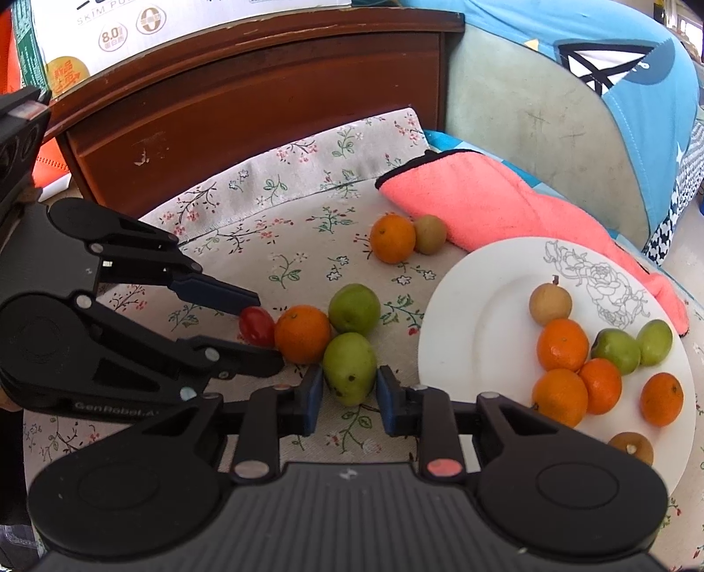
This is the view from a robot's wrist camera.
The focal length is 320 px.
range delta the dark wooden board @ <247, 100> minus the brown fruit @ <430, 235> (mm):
42
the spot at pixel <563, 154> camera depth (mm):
280
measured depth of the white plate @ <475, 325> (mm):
178
